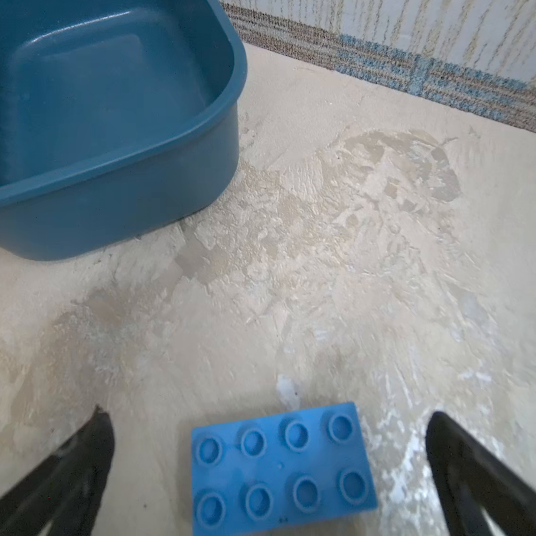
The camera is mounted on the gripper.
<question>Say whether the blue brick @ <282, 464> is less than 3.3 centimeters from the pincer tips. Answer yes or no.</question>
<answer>Yes.</answer>
